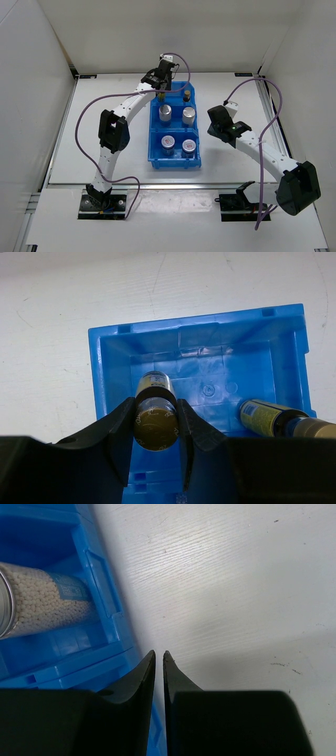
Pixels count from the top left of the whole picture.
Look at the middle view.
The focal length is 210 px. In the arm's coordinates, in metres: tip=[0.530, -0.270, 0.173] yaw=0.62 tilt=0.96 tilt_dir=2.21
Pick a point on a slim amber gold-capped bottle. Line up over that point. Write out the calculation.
Slim amber gold-capped bottle: pixel (154, 422)
Where the gripper would land: (156, 403)
Offset right in the picture: about 0.002 m
Offset up in the picture: about -0.010 m
Picture right, in the arm's axes = (cos(yaw), sin(yaw)) = (cos(0.62), sin(0.62)) = (0.814, 0.581)
Picture up, in the arm's axes = (-sin(yaw), cos(yaw)) = (-0.581, 0.814)
Move = offset right * picture right + offset up * picture up = 0.002 * (0.814, 0.581) + (-0.010) * (-0.581, 0.814) = (0.007, -0.007) m
Goal = tip + move = (0.530, -0.270) + (0.007, -0.007) = (0.537, -0.277) m
Distance to move = sqrt(0.007^2 + (-0.007)^2) = 0.010 m
Already lined up (within 0.02 m)? 0.010 < 0.02, so yes
